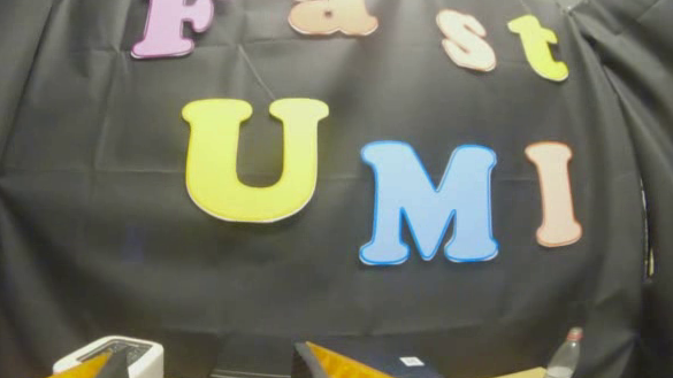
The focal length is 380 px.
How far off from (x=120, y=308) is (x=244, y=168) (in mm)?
485

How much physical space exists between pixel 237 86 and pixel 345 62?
1.005 feet

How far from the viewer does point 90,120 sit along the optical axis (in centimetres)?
78.3

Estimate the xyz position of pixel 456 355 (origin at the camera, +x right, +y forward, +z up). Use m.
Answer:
(0.346, 0.824, -0.459)

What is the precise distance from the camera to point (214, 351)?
0.734 meters

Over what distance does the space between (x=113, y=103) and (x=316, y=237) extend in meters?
0.660

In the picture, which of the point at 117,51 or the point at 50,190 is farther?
the point at 117,51

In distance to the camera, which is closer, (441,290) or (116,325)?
(116,325)

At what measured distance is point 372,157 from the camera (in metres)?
0.893

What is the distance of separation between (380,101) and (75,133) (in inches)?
31.70

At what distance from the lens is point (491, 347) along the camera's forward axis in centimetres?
84.3

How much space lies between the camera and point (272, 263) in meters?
0.794

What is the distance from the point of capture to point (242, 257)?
782 millimetres

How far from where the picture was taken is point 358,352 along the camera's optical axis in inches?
23.63

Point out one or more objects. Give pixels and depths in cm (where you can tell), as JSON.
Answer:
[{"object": "bottle", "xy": [556, 371]}, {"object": "white appliance", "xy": [148, 372], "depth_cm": 48.7}]

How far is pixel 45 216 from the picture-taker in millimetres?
681

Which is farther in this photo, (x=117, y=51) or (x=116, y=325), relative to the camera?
(x=117, y=51)

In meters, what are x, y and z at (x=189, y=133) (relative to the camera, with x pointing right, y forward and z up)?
(-0.352, 0.831, 0.156)
